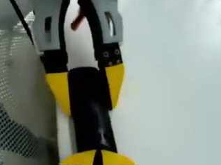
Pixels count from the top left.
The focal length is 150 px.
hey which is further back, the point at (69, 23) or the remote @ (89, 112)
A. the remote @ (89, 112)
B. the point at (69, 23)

B

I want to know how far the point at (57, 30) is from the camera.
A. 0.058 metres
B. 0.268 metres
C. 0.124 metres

C

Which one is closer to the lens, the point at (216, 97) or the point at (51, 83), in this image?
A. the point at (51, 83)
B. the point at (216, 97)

A

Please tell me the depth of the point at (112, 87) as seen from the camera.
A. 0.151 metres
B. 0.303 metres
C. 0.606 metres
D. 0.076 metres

A

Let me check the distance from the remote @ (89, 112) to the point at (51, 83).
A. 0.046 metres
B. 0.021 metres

A

